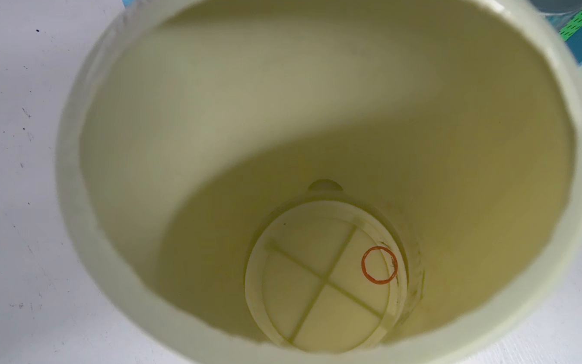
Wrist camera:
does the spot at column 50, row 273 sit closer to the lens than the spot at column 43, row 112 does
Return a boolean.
true

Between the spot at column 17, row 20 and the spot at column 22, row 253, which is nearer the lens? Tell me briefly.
The spot at column 22, row 253 is closer to the camera.

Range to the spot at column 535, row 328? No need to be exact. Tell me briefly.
About 29 cm from the camera.

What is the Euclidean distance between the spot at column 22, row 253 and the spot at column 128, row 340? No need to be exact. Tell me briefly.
Looks like 12 cm.

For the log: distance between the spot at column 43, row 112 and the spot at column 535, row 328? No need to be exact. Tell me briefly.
56 cm

